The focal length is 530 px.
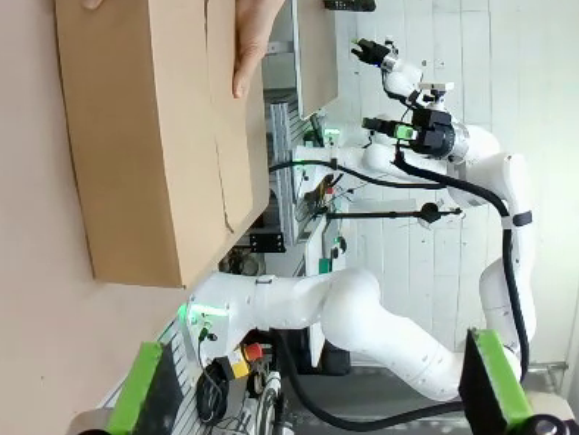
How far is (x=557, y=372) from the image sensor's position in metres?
3.703

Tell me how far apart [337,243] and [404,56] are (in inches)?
55.89

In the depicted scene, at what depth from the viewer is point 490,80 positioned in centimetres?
327.4

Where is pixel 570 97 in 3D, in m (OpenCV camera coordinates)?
(1.874, -0.770, 3.144)

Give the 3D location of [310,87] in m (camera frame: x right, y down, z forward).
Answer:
(0.088, -0.528, 2.124)

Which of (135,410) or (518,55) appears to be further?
(518,55)

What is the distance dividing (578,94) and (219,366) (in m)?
3.048

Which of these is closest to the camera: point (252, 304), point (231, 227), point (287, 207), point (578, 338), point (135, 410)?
point (135, 410)

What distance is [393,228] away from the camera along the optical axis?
3.722m

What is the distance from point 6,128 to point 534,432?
0.422 m

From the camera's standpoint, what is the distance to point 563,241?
3460 millimetres

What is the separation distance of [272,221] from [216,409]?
141.9 centimetres

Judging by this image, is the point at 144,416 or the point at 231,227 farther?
the point at 231,227

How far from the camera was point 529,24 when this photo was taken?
3.073 meters

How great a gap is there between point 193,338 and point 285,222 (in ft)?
3.629

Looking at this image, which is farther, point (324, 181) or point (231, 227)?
point (324, 181)

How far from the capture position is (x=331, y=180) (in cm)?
252.5

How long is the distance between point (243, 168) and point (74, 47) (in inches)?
11.24

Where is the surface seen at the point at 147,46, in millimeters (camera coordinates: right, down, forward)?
(-121, -145, 428)

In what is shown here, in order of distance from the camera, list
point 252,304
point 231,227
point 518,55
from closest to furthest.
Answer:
point 231,227 < point 252,304 < point 518,55

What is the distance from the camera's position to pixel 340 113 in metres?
3.343

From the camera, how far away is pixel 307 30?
81.43 inches

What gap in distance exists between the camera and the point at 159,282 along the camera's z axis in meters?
0.508
